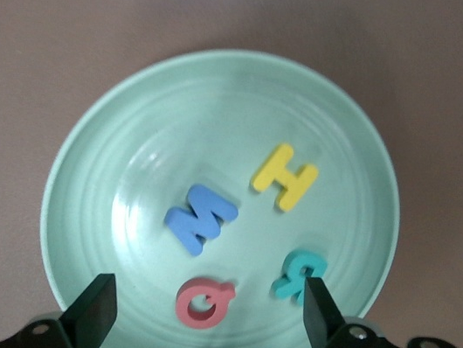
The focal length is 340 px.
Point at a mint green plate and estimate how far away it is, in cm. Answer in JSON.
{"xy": [199, 117], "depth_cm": 19.2}
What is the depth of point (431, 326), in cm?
24.7
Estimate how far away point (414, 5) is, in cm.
20.0
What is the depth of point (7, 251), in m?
0.199
